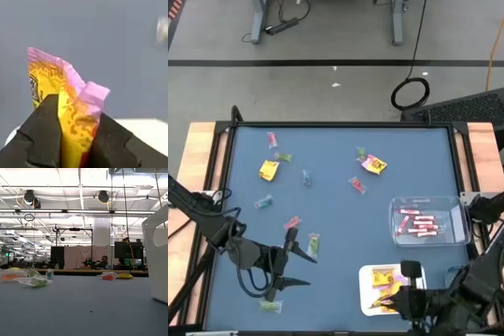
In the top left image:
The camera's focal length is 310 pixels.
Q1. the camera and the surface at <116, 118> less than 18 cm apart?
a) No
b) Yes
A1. a)

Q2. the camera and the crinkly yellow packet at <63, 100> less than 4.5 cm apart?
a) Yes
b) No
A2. b)

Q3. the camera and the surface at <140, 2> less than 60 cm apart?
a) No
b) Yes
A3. b)

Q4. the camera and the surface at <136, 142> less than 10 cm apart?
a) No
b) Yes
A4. b)

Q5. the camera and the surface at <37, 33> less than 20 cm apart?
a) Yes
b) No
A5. b)

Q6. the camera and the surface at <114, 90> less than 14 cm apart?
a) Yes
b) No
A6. b)

